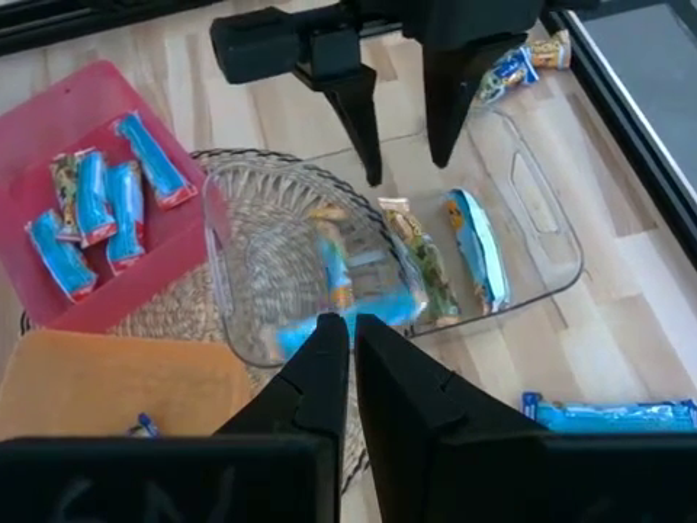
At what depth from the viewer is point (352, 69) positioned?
0.220 metres

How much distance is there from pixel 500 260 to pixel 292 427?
1.276ft

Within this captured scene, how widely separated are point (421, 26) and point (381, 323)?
186 millimetres

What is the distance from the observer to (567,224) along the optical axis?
17.94 inches

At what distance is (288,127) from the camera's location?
1.709 feet

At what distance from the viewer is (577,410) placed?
377 mm

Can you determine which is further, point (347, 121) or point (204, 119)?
point (204, 119)

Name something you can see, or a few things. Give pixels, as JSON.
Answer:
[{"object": "clear plastic box", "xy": [535, 240]}]

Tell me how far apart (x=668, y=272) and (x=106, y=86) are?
0.588m

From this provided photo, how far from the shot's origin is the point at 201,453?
0.110 ft

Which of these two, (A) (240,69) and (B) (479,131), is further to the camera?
(B) (479,131)

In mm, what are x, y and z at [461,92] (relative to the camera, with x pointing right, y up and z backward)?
(58, 89, -252)

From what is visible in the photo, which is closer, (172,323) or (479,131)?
(172,323)

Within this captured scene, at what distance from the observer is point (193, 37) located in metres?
0.585

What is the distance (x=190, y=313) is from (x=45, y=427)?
15.7cm

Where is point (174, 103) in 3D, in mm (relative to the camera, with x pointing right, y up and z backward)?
(-205, 186, -541)

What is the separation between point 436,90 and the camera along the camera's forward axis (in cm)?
26.7

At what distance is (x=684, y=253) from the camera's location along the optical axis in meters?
0.446
